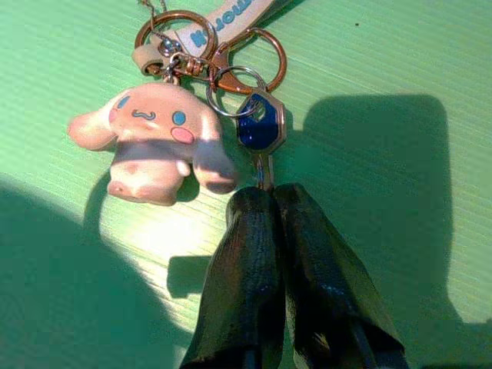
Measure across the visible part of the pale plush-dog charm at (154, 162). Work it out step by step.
Actual size ≈ 4.1 cm
Opposite edges: (130, 89), (169, 206)
Size in the image = sqrt((169 - 130)^2 + (206 - 89)^2) = 123 px
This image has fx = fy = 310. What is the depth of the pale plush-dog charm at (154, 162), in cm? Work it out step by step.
Distance from the camera = focal length * actual size / size in the image = 310 * 4.1 / 123 = 10.3 cm
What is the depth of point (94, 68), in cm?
12.6
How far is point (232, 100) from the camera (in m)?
0.116
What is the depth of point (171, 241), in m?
0.113
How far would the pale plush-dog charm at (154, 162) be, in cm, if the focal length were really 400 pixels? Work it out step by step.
Distance from the camera = focal length * actual size / size in the image = 400 * 4.1 / 123 = 13.3 cm
